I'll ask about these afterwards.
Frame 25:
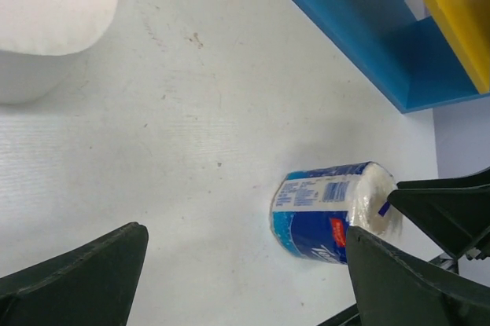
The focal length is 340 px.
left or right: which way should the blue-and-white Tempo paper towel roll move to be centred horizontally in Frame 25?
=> left
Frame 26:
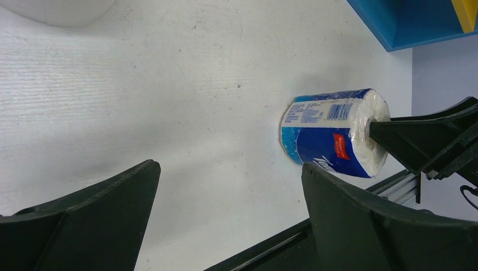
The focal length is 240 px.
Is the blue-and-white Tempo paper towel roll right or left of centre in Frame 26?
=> right
